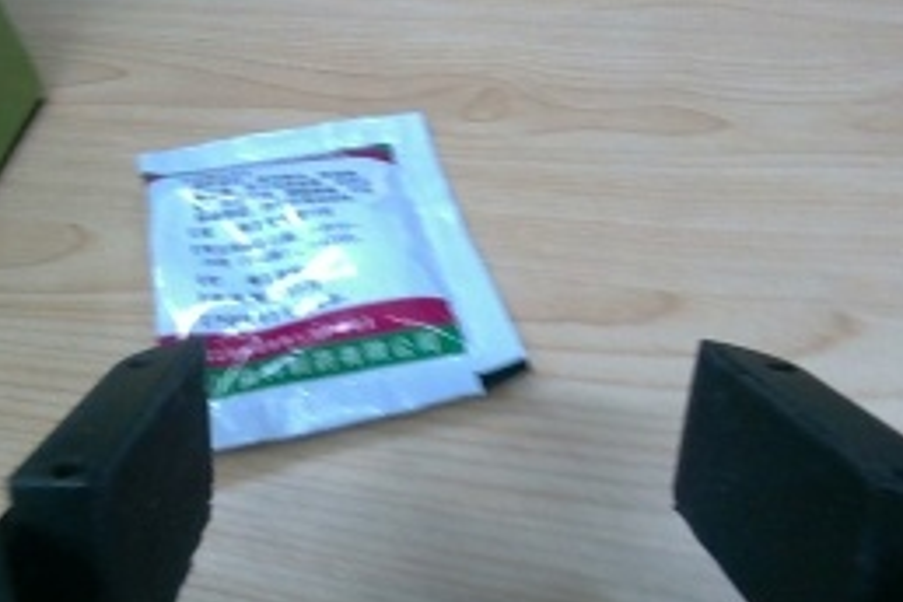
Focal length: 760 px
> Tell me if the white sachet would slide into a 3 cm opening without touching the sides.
no
